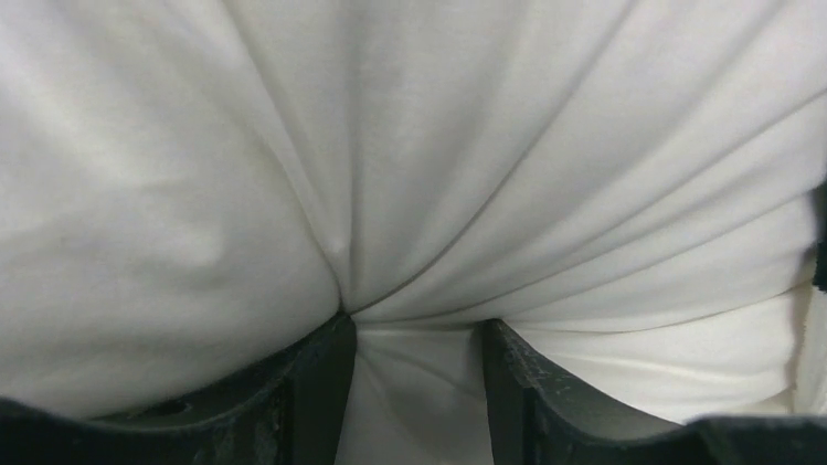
Compute the lateral displacement of the pillowcase @ (649, 199) from the center of the fingertips.
Right 2.3 in.
What's the camera depth reading for the pillowcase @ (649, 199)?
4.4 in.
